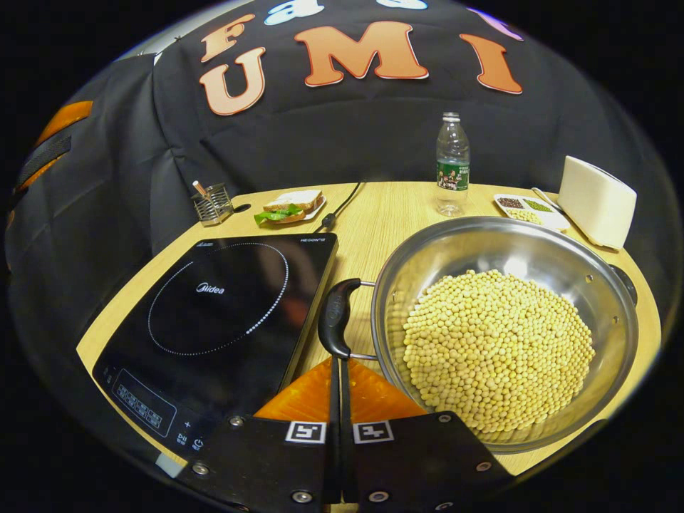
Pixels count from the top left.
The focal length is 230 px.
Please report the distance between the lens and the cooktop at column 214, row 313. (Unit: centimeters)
~18.9 centimeters
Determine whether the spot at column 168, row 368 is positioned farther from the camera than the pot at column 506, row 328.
No
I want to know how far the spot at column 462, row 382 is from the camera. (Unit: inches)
~5.6 inches
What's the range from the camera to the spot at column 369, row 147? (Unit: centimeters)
~58.3 centimeters
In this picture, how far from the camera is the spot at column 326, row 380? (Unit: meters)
~0.111 meters
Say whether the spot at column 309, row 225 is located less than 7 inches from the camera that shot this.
No
